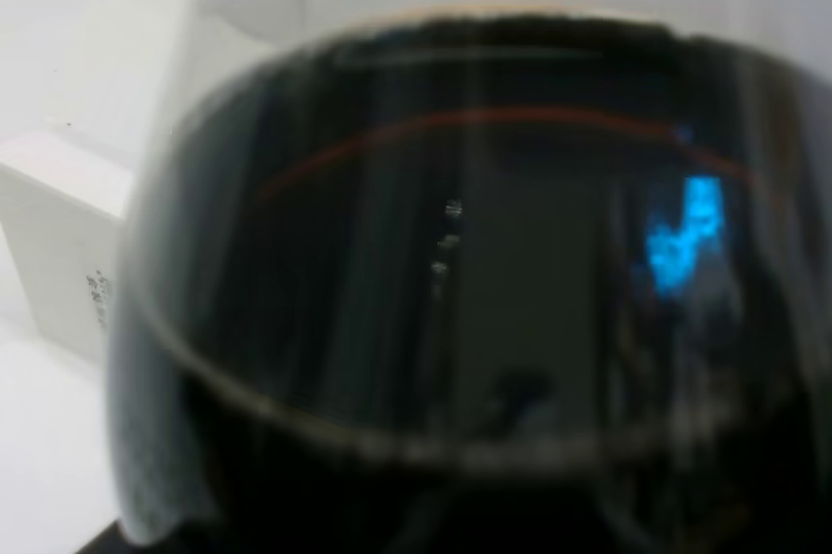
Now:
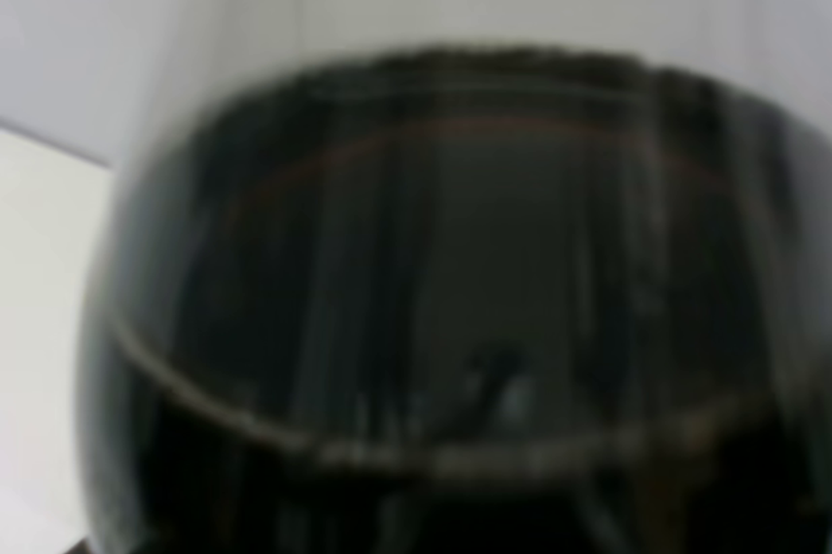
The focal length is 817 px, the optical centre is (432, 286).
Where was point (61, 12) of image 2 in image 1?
out of view
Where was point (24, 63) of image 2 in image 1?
out of view
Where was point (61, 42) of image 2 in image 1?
out of view
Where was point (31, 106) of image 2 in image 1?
out of view
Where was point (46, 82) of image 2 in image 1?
out of view
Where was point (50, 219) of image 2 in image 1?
out of view
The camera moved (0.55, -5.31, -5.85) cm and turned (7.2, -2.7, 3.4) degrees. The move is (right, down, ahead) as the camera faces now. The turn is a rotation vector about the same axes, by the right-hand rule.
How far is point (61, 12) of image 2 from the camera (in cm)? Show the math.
Match in image 1: out of view, so can't triangulate
Estimated depth ≈ 52.9 cm
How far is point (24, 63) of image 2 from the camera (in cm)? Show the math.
Match in image 1: out of view, so can't triangulate
Estimated depth ≈ 57.6 cm
